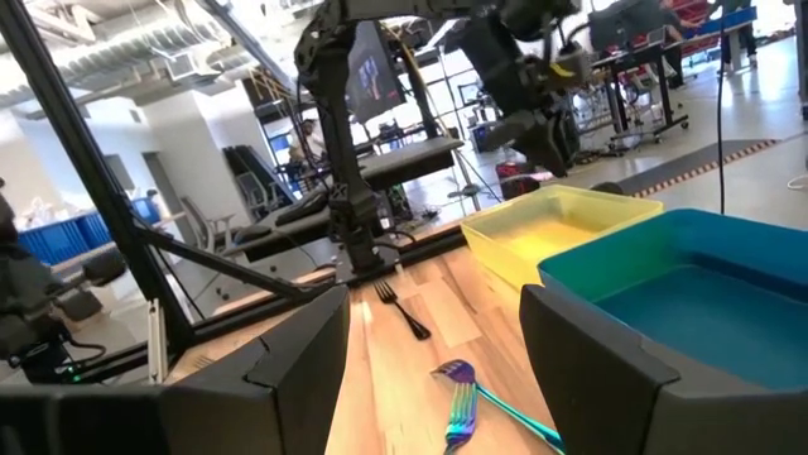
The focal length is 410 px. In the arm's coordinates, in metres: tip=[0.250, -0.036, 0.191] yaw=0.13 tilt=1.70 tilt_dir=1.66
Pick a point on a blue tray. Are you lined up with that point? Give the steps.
Blue tray: at (695, 276)
Spot straight below the gripper: below the picture
Gap right in the picture ~ 0.260 m
Gap up in the picture ~ 0.311 m
Picture right, in the arm's axes = (cos(yaw), sin(yaw)) = (cos(0.13), sin(0.13)) = (0.992, 0.130)
Picture up, in the arm's axes = (-sin(yaw), cos(yaw)) = (-0.130, 0.992)
Move = gap right * picture right + gap up * picture up = 0.260 * (0.992, 0.130) + 0.311 * (-0.130, 0.992) = (0.217, 0.342) m
Target = tip + move = (0.250, -0.036) + (0.217, 0.342) = (0.467, 0.306) m
Length of the move = sqrt(0.217**2 + 0.342**2) = 0.405 m
Lined up (within 0.02 m)? 0.405 >= 0.02, so no
